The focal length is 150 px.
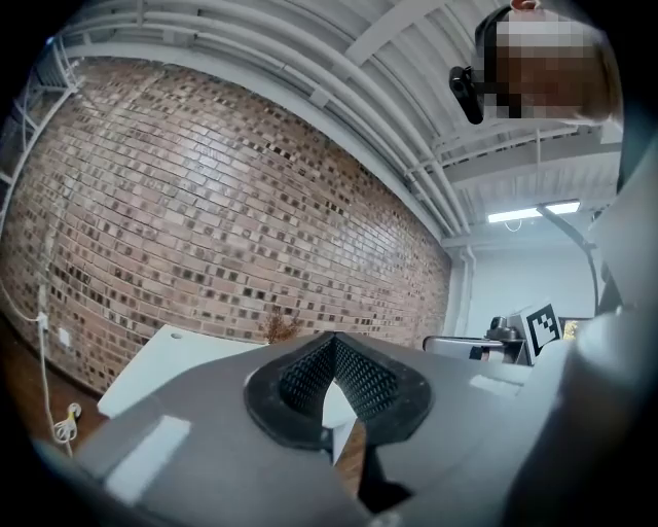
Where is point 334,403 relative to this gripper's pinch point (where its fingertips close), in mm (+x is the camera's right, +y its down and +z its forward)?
(7, 499, 360)

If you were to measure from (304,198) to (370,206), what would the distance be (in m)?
0.665

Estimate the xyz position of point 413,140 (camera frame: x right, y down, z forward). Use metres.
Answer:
(0.731, -1.056, 1.070)

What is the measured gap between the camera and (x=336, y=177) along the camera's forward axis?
115.8 cm

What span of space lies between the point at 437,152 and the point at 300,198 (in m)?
1.422

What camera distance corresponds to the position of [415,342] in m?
1.857

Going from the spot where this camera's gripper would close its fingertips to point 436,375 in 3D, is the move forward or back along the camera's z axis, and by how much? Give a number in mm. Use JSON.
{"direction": "back", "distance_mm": 60}

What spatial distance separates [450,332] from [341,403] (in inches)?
123.23

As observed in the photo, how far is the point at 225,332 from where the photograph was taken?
0.704 meters

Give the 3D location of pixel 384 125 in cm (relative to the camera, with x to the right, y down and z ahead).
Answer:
(43.3, -110.2, 99.0)

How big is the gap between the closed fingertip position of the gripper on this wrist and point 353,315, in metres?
1.182

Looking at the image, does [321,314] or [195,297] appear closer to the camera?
[195,297]

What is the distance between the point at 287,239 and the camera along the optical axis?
3.041 ft

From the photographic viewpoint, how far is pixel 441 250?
249.1 centimetres

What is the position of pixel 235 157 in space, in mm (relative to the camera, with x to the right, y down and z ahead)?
(-564, -609, 740)

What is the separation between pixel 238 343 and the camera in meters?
0.714

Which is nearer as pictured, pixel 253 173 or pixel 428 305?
pixel 253 173

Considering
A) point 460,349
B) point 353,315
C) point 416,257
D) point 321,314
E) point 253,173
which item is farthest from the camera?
point 416,257

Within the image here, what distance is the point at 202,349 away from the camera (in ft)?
1.689

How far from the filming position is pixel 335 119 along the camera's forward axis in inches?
46.47

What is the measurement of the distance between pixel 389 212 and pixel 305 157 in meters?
0.984

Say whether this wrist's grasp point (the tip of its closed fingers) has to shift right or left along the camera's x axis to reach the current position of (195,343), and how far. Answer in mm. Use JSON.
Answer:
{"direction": "left", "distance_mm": 632}

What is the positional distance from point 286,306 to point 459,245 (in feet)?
9.326

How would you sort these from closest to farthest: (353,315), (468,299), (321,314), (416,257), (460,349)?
(460,349) → (321,314) → (353,315) → (416,257) → (468,299)

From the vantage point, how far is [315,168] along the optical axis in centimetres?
104.7

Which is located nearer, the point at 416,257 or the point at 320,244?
the point at 320,244

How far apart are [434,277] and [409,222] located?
1.100 m
